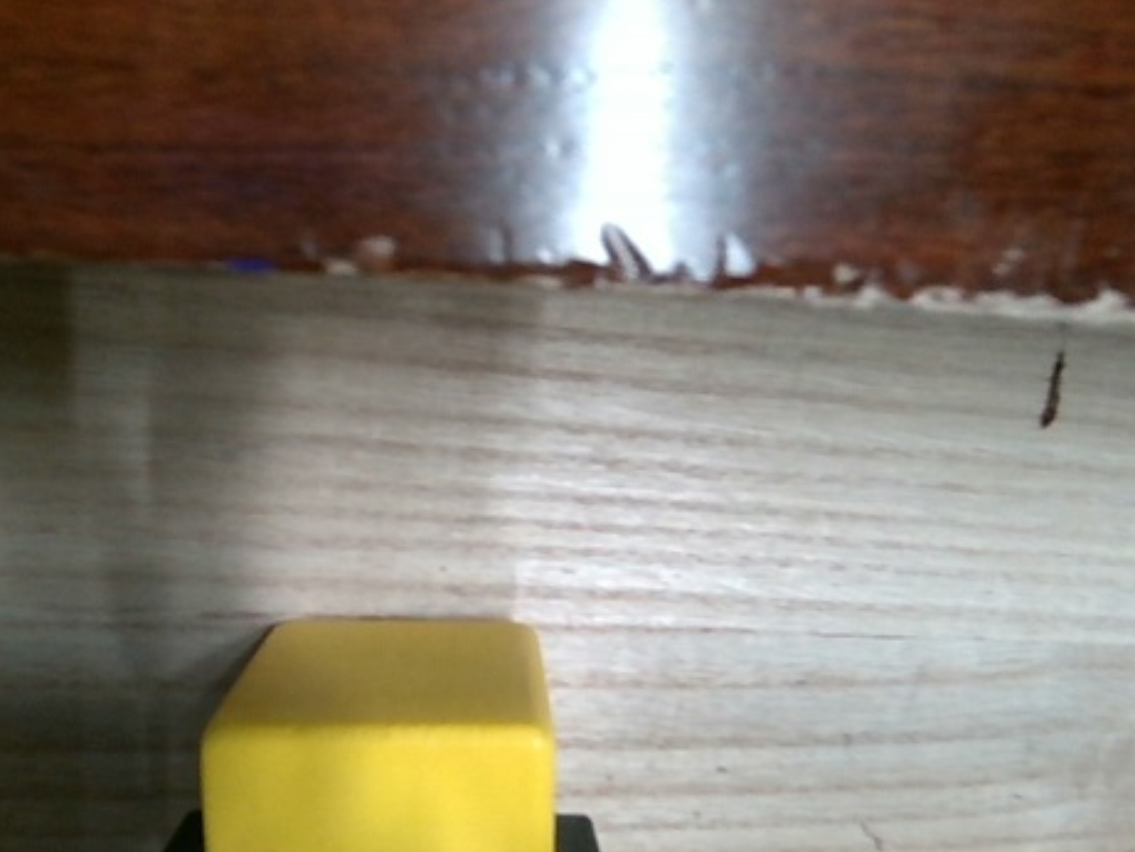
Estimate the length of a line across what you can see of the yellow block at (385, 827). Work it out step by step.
Real size ≈ 4.8 cm
Endpoints: (203, 827), (555, 827)
Apparent size = 555 − 203 = 352 px
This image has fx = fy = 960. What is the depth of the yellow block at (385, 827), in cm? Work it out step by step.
Depth = focal length × real size ÷ apparent size = 960 × 4.8 ÷ 352 = 13.1 cm
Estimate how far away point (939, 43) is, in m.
0.086
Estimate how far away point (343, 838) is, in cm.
13.0
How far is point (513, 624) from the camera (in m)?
0.174
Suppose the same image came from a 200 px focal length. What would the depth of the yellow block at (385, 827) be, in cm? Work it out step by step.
Depth = focal length × real size ÷ apparent size = 200 × 4.8 ÷ 352 = 2.7 cm
